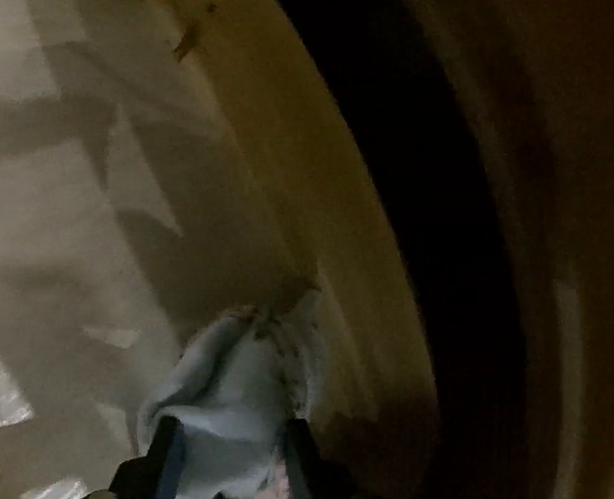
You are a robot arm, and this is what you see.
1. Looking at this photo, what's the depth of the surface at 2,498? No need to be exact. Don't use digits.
seven centimetres
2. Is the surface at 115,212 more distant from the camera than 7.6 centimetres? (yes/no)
yes
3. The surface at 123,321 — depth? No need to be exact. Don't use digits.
thirteen centimetres
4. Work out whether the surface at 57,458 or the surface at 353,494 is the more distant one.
the surface at 57,458
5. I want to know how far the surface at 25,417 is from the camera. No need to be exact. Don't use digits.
nine centimetres
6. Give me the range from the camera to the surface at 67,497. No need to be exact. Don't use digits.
nine centimetres
